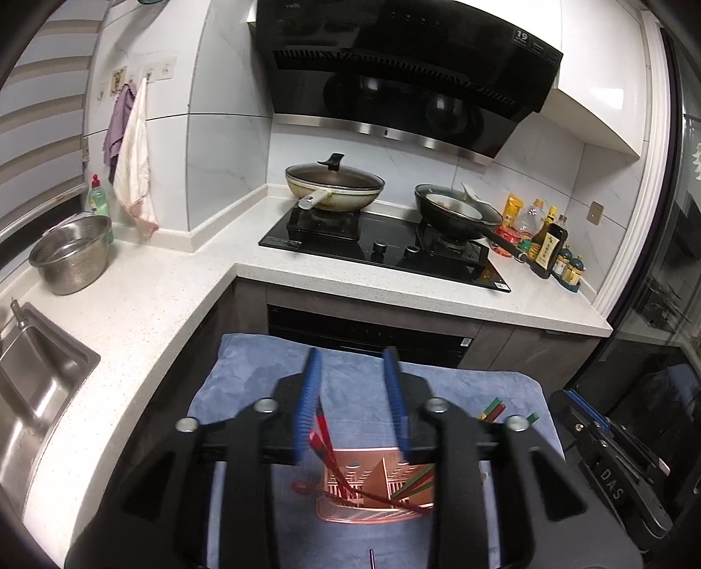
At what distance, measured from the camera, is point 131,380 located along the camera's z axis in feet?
0.956

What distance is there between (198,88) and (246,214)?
1.660ft

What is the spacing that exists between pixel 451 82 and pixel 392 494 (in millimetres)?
1006

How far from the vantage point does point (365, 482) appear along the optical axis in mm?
265

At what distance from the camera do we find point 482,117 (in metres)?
0.739

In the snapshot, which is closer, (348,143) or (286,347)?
(286,347)

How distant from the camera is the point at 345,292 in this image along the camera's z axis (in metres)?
0.642

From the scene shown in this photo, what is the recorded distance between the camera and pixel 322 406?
407 mm

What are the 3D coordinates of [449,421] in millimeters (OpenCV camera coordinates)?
(30, 42, 71)

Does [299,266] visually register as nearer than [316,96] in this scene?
Yes

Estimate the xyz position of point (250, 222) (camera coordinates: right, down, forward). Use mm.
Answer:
(-332, -204, 834)

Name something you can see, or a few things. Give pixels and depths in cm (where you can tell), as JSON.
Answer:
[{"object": "pink slotted utensil holder", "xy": [377, 490]}, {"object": "steel bowl", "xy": [72, 254]}, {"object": "red chopstick", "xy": [327, 442], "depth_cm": 21.0}, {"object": "blue mat", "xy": [263, 381], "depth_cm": 42.5}]

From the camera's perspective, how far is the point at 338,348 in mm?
755

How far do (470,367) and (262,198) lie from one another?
1.022 metres

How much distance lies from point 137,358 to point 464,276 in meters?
0.816

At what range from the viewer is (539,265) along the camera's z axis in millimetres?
905

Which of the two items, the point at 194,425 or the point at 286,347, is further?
the point at 286,347

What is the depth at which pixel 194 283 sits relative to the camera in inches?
20.44
